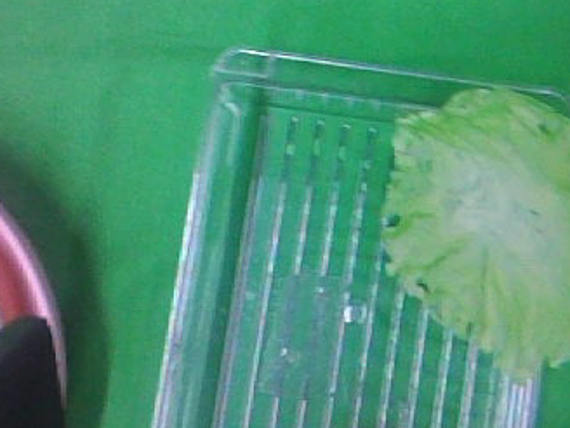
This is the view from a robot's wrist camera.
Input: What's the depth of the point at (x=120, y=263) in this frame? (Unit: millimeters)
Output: Roughly 368 millimeters from the viewpoint.
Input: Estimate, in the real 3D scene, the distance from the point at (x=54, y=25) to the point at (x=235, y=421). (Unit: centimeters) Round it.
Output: They're about 18 centimeters apart.
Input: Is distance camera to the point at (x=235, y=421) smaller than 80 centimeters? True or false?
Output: true
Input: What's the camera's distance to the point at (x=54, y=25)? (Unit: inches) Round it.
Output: That's 14 inches.
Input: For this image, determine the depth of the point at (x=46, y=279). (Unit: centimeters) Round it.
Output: The depth is 37 centimeters.
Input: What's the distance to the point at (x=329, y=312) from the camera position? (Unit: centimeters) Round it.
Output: The depth is 36 centimeters.
